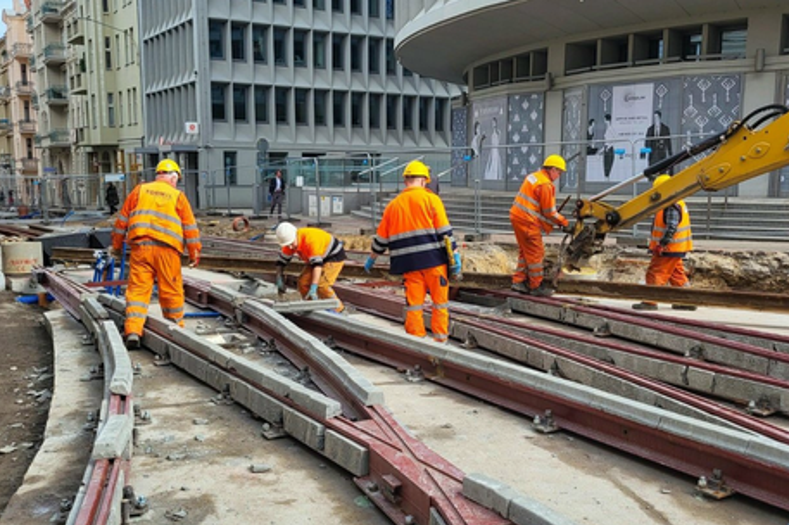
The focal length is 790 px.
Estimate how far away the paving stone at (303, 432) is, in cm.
505.5
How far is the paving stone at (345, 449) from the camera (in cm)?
459.8
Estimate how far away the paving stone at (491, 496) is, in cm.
364.8
